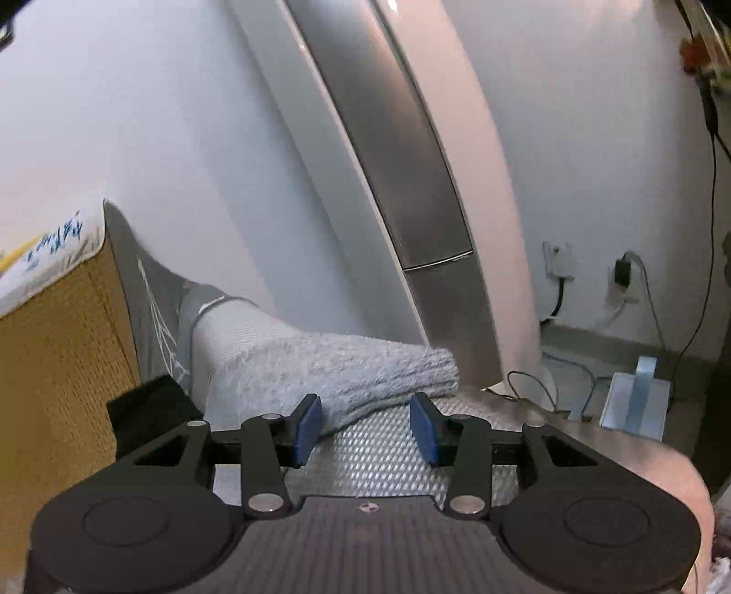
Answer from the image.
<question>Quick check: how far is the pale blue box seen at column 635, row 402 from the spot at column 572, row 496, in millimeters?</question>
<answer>approximately 460 millimeters</answer>
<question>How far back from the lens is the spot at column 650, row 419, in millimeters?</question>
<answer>approximately 358 millimeters</answer>
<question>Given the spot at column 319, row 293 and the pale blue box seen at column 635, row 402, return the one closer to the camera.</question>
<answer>the pale blue box seen at column 635, row 402</answer>
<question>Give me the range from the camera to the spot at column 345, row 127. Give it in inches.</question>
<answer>approximately 22 inches</answer>
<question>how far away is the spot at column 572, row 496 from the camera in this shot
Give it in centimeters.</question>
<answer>approximately 5 centimeters</answer>
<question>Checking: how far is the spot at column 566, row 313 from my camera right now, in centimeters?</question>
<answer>approximately 99 centimeters</answer>
